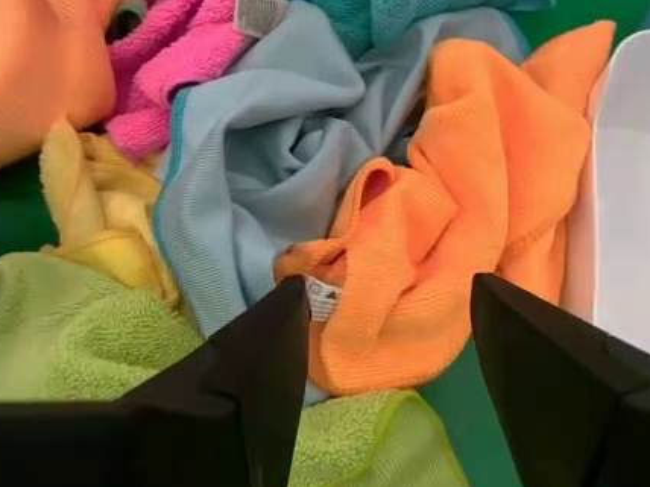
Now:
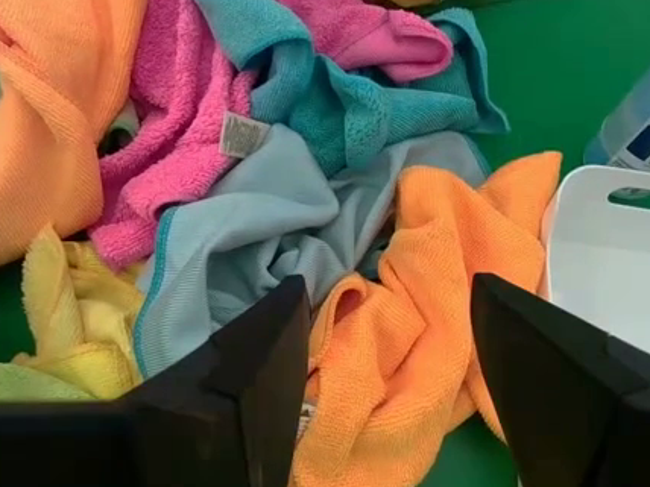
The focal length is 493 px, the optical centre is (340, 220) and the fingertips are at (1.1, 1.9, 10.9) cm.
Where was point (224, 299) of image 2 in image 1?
[244, 182]
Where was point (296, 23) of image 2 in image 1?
out of view
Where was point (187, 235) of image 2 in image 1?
[202, 115]
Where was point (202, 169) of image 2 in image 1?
[217, 48]
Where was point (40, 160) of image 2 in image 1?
[44, 41]
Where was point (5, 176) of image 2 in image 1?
[10, 60]
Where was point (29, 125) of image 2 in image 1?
[29, 2]
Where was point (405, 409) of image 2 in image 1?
[436, 292]
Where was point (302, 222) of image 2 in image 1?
[326, 102]
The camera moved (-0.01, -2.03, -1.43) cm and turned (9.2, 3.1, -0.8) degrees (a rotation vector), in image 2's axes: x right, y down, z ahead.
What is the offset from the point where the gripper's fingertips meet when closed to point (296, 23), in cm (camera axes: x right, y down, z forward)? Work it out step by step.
Same point in image 1: out of view, so can't triangulate
Depth: about 27.5 cm
Right of the camera = (x - centre x) * depth / focal length = (296 - 340) * 27.5 / 493 = -2.5 cm
Down from the camera = (y - centre y) * depth / focal length = (23 - 220) * 27.5 / 493 = -11.0 cm
Offset = (right, down, depth) - fingertips = (-2.5, -11.0, 27.5) - (1.1, 1.9, 10.9) = (-3.6, -12.9, 16.6) cm
Would closing now pinch that exact spot? no
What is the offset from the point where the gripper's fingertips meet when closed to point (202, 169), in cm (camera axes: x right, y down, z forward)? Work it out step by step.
Same point in image 1: (217, 48)
Lens distortion: small
Without the rotation = (217, 48) rotated by (-9.2, -3.1, 0.8) degrees = (196, 129)
Disparity in y = 129 - 169 = -40 px
Pixels from centre = 129 - 220 = -91 px
Depth = (focal length * move down - pixels from centre * move ahead) / disparity = (493 * (-2.03) - (-91) * (-1.43)) / (-40) = (-1000.79 - 130.13) / (-40) = -1130.92 / (-40) = 28.3 cm
Right of the camera = (x - centre x) * depth / focal length = (202 - 340) * 28.3 / 493 = -7.9 cm
Down from the camera = (y - centre y) * depth / focal length = (169 - 220) * 28.3 / 493 = -2.9 cm
Offset = (right, down, depth) - fingertips = (-7.9, -2.9, 28.3) - (1.1, 1.9, 10.9) = (-9.0, -4.8, 17.4) cm
Would closing now pinch that exact spot? no
